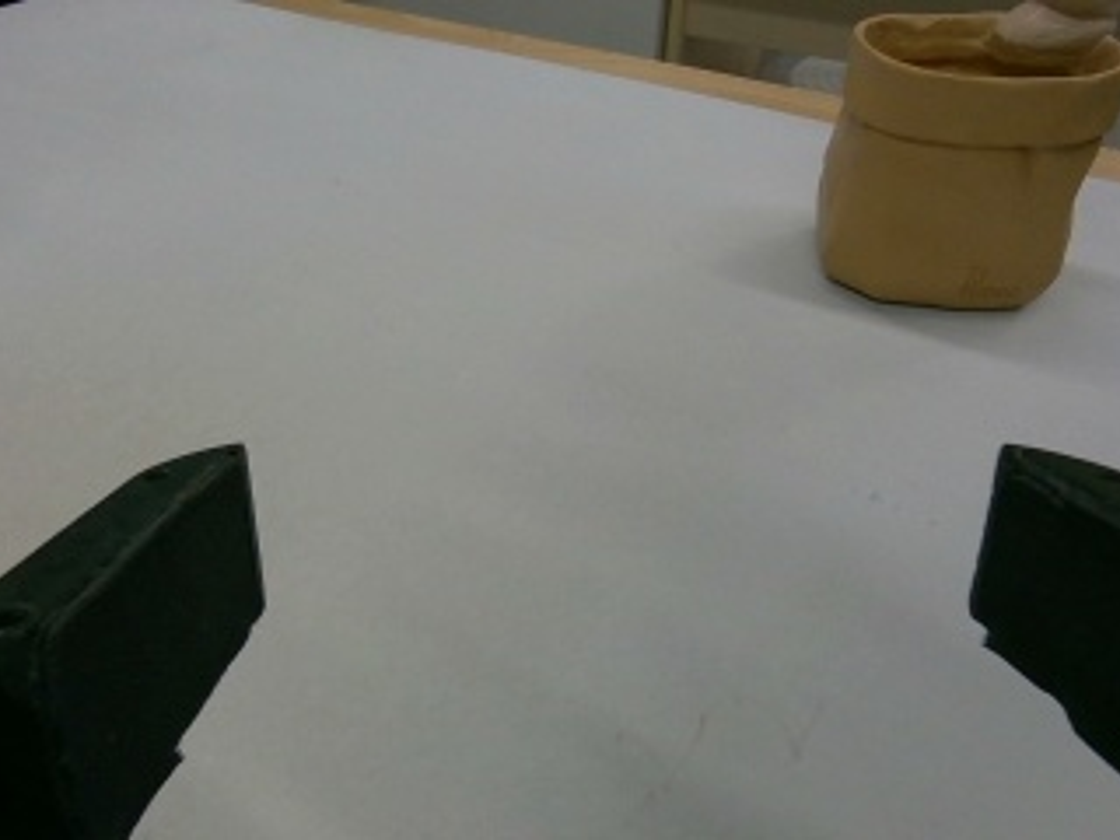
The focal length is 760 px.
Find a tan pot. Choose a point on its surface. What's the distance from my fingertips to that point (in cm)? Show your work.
Where the fingertips would meet: pixel (604, 477), depth ≈ 11.2 cm
Tan pot: pixel (960, 152), depth ≈ 21.6 cm
Ahead = object depth - fingertip depth = 21.6 - 11.2 = 10.4 cm
Right of the fingertips ≈ 11.0 cm
Down from the fingertips ≈ -8.5 cm
Total distance = √(ahead² + right² + down²) = √(10.4² + 11.0² + (-8.5)²) = 17.4 cm
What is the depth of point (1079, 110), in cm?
20.5
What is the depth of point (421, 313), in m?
0.255
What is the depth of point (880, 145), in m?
0.226
